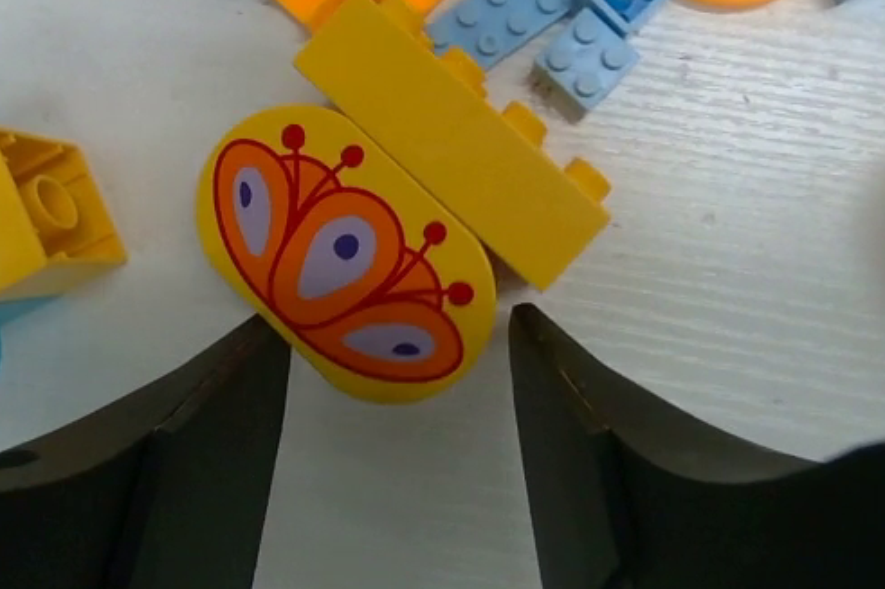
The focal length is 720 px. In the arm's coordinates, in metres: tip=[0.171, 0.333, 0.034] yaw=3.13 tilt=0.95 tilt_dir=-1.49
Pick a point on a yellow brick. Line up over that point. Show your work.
Yellow brick: at (410, 98)
Spot straight below the gripper: (398, 322)
Gap right in the picture ~ 0.007 m
Gap up in the picture ~ 0.042 m
Picture right, in the arm's axes = (cos(yaw), sin(yaw)) = (cos(3.13), sin(3.13)) = (-1.000, 0.012)
Picture up, in the arm's axes = (-sin(yaw), cos(yaw)) = (-0.012, -1.000)
Move = gap right * picture right + gap up * picture up = 0.007 * (-1.000, 0.012) + 0.042 * (-0.012, -1.000) = (-0.008, -0.042) m
Target = tip + move = (0.171, 0.333) + (-0.008, -0.042) = (0.163, 0.291) m
Length of the move = sqrt((-0.008)**2 + (-0.042)**2) = 0.043 m
Lined up already (within 0.02 m)? 0.043 >= 0.02, so no
